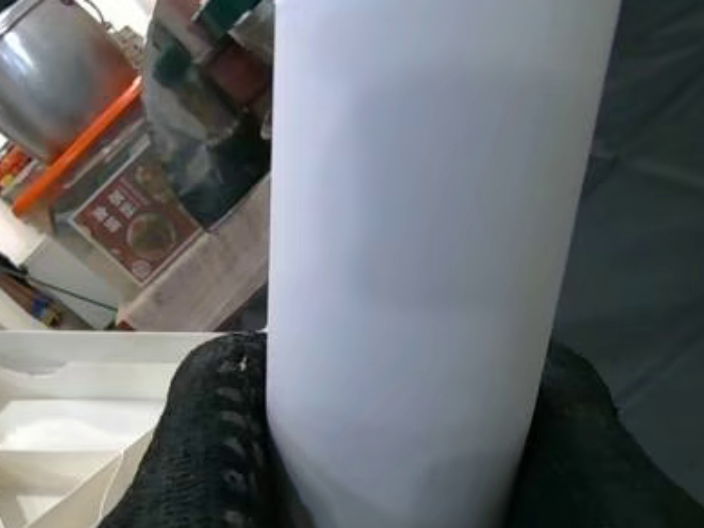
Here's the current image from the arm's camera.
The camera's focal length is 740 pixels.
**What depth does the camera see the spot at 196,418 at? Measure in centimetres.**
6.9 cm.

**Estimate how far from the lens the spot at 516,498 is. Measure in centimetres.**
The depth is 7.3 cm.

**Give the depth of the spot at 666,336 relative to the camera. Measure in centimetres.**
Somewhere near 41.7 cm.

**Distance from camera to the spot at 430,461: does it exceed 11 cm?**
no

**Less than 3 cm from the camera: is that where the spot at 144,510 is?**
no

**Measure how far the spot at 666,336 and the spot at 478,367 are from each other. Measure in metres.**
Straight line: 0.390 m.

